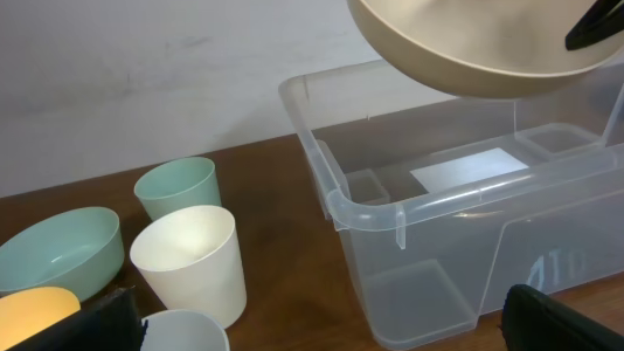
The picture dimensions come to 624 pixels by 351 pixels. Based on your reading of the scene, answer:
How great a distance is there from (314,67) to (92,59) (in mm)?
313

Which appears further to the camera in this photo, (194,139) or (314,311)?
(194,139)

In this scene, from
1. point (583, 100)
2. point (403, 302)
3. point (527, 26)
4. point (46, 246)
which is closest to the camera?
point (403, 302)

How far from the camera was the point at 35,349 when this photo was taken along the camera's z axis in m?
0.066

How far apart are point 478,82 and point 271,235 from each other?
265mm

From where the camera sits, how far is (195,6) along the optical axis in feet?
1.707

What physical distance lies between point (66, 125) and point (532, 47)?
0.603 m

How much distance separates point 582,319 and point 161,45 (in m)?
0.575

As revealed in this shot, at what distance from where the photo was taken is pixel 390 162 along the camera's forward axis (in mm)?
477

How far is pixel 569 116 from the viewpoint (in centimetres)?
48.4

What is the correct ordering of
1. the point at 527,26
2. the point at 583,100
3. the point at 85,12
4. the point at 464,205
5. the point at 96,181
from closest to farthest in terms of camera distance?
the point at 464,205
the point at 527,26
the point at 583,100
the point at 85,12
the point at 96,181

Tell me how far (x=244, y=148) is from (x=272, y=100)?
89 mm

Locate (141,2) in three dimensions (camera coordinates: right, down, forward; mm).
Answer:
(-226, -230, 508)

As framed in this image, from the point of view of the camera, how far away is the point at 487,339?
0.867 ft

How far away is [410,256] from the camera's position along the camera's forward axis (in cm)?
21.6

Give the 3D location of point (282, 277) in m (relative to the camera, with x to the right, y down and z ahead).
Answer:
(-0.027, 0.094, 0.350)

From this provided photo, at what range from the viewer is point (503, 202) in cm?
20.6

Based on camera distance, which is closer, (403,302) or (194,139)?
(403,302)

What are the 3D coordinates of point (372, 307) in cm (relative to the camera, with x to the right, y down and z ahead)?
(3.9, 8.4, 24.2)

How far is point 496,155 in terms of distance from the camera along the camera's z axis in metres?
0.462

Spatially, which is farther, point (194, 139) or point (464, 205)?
point (194, 139)

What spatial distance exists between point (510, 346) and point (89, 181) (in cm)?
64.7

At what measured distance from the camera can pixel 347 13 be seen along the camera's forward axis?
0.558 metres
